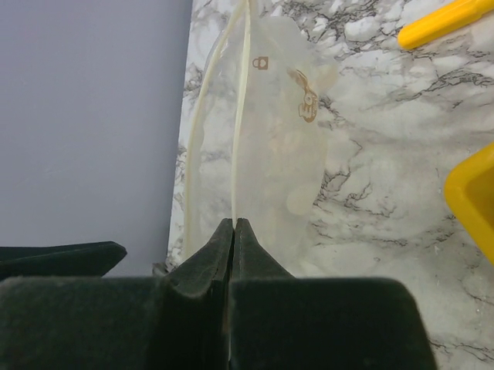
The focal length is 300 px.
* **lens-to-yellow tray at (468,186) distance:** 170 mm
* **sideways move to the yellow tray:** 131 mm right
